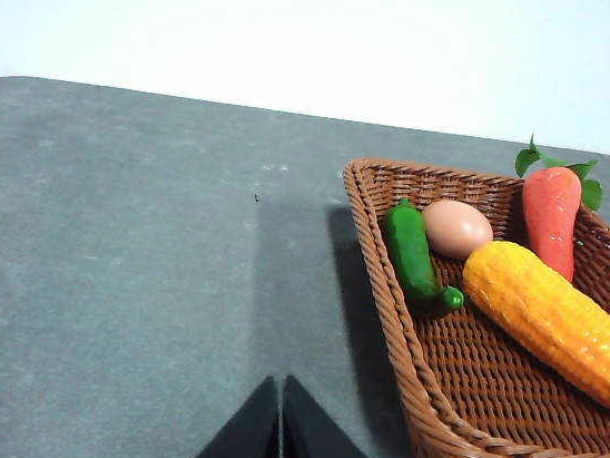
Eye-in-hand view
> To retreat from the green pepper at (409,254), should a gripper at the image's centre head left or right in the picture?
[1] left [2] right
1
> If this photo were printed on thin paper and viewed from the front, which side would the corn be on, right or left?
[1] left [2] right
2
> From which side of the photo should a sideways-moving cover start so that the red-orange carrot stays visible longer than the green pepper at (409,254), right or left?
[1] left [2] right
1
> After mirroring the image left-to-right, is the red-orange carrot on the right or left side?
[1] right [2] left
2
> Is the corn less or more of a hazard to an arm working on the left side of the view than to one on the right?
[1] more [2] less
2
